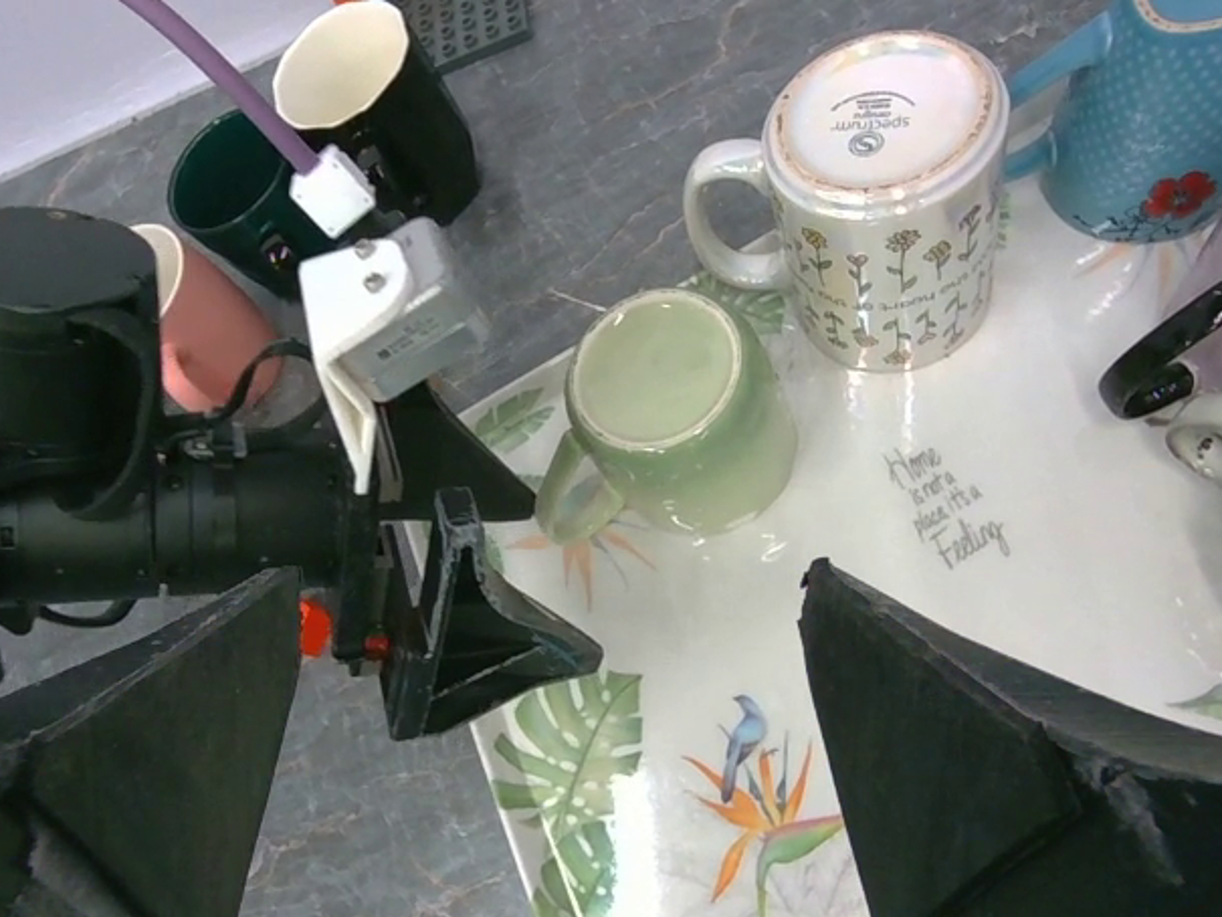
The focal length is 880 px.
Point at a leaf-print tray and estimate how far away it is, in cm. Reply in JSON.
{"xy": [1000, 503], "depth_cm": 36.7}
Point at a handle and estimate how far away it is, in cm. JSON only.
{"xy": [732, 162], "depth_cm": 35.6}
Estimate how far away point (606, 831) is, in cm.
38.4
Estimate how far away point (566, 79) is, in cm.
54.9
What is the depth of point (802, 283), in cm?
37.3
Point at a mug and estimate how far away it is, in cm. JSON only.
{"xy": [875, 156], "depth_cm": 31.3}
